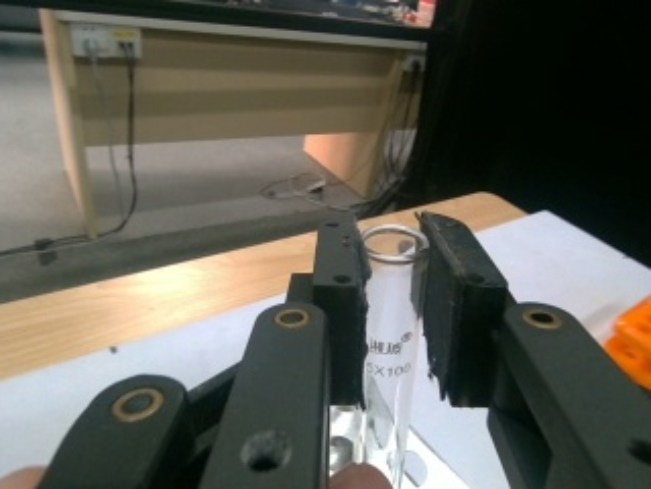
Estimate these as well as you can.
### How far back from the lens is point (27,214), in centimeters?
Roughly 162.8 cm from the viewpoint.

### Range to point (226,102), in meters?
That's 1.542 m.

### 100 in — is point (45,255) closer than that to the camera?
yes

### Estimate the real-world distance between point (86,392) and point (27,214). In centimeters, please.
~163.2 cm

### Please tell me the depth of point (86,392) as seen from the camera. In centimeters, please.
The camera is 29.4 cm from point (86,392).

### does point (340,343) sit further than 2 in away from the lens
yes

